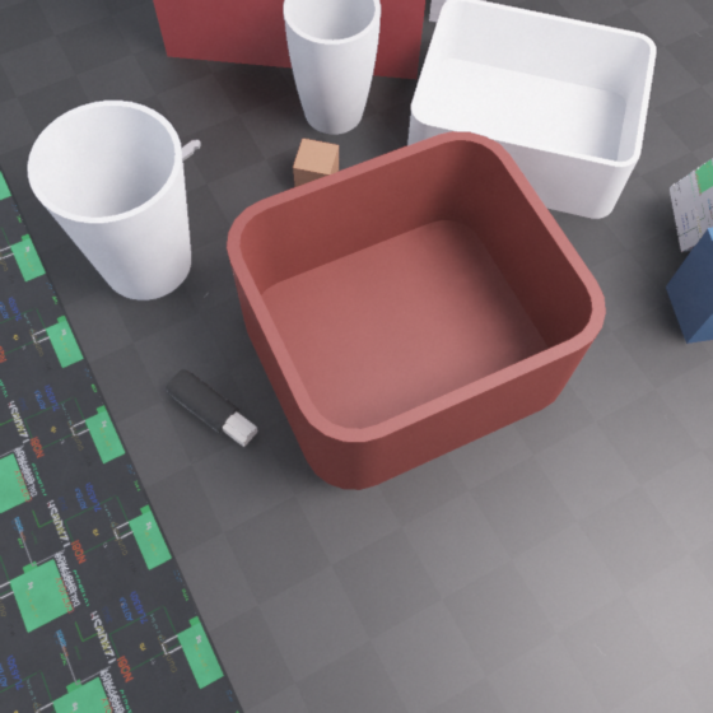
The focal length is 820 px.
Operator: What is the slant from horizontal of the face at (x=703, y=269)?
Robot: 90 deg.
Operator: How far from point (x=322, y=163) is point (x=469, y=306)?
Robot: 12.7 centimeters.
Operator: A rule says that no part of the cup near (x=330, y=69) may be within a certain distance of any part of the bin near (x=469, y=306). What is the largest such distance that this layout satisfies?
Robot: 7.5 centimeters.
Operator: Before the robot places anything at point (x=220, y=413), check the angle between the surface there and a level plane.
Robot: 1 deg.
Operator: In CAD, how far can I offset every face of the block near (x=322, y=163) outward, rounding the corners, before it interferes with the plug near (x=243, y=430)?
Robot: 14.3 centimeters.
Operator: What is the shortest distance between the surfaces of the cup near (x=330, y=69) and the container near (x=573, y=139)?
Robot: 3.0 centimeters.
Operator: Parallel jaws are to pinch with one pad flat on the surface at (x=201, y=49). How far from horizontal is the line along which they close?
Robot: 0 deg.
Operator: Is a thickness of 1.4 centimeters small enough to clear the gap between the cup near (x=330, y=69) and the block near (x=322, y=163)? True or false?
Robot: True.
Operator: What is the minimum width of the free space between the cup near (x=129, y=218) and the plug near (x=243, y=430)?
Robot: 5.4 centimeters.
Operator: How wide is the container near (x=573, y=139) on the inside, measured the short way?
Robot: 10.2 centimeters.
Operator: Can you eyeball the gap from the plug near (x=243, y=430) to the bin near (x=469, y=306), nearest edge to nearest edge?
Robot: 1.8 centimeters.
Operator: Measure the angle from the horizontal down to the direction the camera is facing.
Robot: 65 deg.
